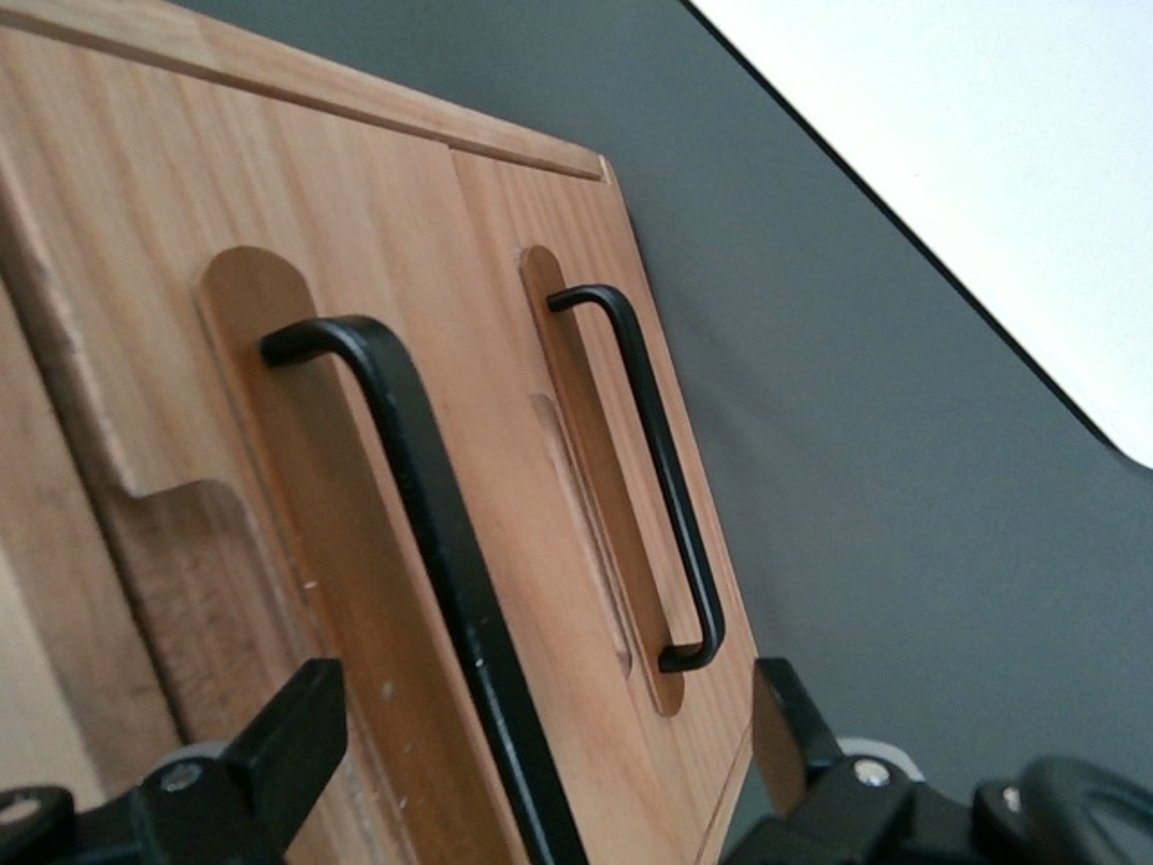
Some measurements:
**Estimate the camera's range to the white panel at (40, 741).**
11.0 cm

